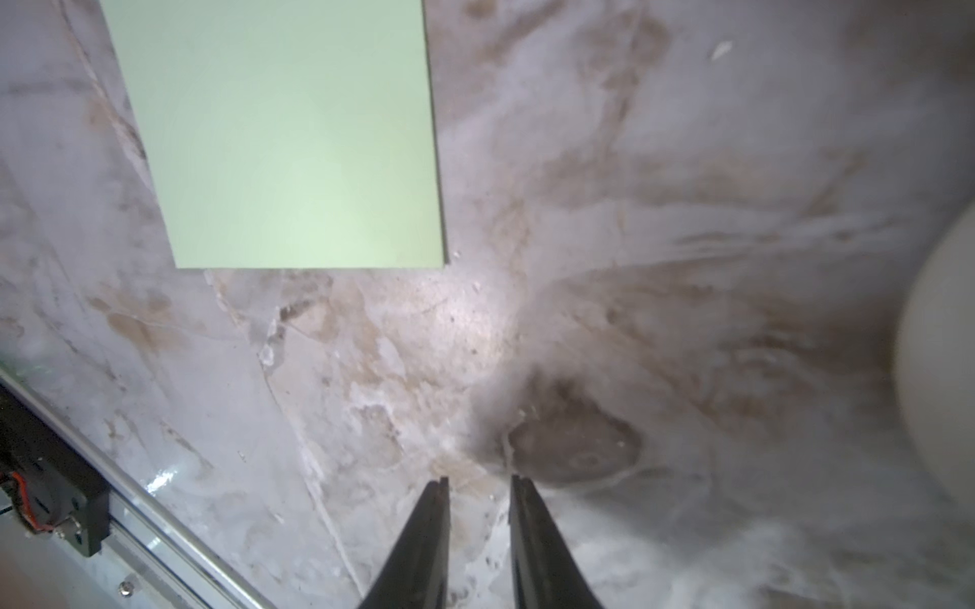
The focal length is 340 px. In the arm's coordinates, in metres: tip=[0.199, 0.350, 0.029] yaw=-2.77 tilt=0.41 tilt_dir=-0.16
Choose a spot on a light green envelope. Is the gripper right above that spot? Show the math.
Light green envelope: at (279, 94)
Spot straight below the gripper: (495, 469)
Error right in the picture ≈ -0.063 m
Error up in the picture ≈ 0.101 m
Picture right, in the arm's axes = (cos(yaw), sin(yaw)) = (cos(-2.77), sin(-2.77)) = (-0.932, -0.363)
Picture up, in the arm's axes = (-sin(yaw), cos(yaw)) = (0.363, -0.932)
Move = error right × picture right + error up × picture up = -0.063 × (-0.932, -0.363) + 0.101 × (0.363, -0.932) = (0.095, -0.071) m
New position = tip + move = (0.199, 0.350) + (0.095, -0.071) = (0.294, 0.279) m
Length of the move = √(0.095² + (-0.071)²) = 0.119 m
Lined up (within 0.02 m)? 0.119 ≥ 0.02, so no
